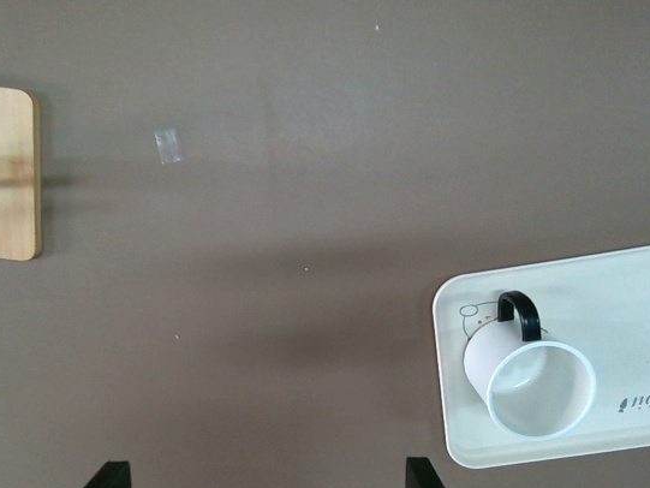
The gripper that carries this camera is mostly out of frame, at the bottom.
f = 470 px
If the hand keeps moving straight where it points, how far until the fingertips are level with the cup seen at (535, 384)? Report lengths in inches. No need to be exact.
12 in
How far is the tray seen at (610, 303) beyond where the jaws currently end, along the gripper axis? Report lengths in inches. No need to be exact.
12 in
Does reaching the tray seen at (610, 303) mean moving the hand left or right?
right
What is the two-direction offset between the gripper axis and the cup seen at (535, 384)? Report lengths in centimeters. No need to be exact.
right 25 cm, down 6 cm
